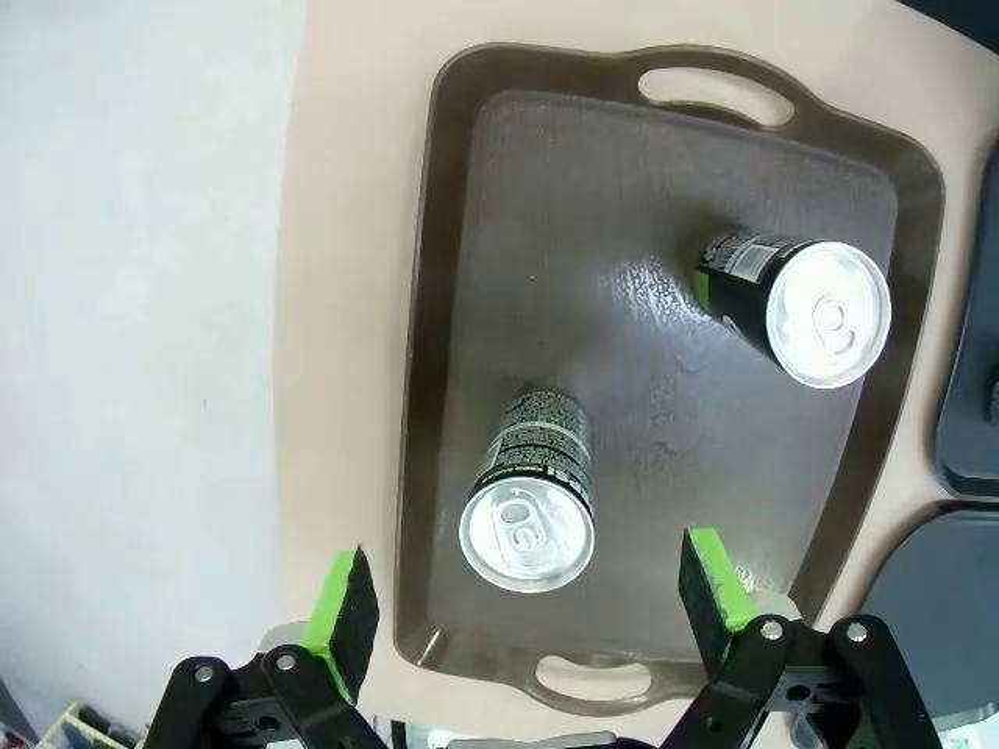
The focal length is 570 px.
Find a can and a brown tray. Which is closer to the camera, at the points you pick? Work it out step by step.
Can: pixel (525, 529), depth ≈ 20.8 cm
Brown tray: pixel (578, 195), depth ≈ 28.1 cm
Compare the depths: 20.8 < 28.1
Closer: can
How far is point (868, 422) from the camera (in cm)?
29.5
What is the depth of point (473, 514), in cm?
20.9
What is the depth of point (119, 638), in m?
1.331
